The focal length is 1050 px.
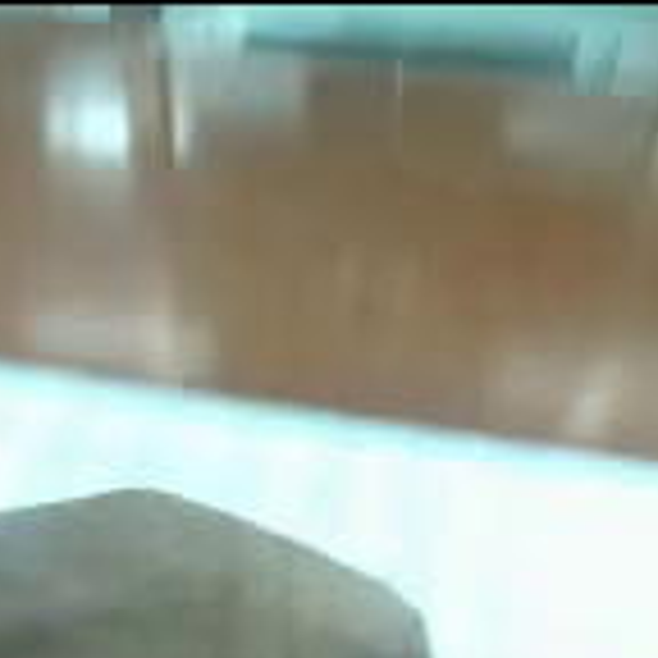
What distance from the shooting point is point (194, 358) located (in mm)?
973

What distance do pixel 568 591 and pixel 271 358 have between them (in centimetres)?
34.2

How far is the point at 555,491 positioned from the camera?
85.0 cm

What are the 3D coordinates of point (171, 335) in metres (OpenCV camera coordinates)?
(-0.150, 0.006, 0.997)

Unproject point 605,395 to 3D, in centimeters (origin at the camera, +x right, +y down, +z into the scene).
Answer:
(23.6, 5.9, 94.2)

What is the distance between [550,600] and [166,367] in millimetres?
399

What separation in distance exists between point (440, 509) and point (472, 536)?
35 mm

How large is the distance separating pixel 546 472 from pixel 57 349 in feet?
1.50

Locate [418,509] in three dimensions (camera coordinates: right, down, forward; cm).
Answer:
(7.0, 14.2, 83.0)

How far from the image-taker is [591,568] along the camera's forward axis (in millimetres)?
790

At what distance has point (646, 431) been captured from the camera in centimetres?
90.9

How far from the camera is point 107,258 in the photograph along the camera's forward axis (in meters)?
1.09

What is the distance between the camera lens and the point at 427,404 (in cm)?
92.3

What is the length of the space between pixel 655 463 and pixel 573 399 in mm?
90

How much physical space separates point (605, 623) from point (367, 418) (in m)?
0.26

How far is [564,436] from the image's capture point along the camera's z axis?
0.90 metres

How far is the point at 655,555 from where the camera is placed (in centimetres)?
80.5

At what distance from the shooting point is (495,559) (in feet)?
2.60
